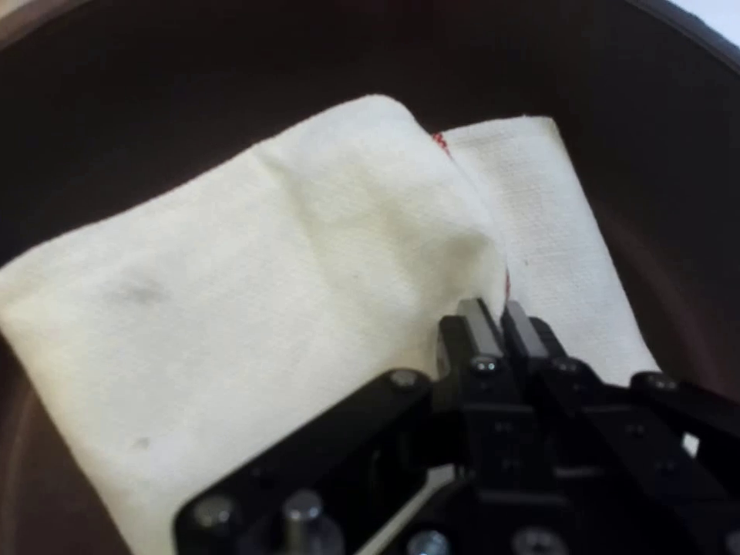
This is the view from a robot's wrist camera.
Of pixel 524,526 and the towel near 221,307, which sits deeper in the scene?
The towel near 221,307.
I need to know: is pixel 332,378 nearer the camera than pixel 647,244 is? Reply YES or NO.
YES.
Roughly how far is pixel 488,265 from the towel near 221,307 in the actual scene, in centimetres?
8.0 cm.
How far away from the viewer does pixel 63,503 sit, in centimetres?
17.0 cm.
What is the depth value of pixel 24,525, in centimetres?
16.7 cm.
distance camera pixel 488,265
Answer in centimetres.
16.5 cm.
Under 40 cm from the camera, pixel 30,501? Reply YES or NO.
YES.
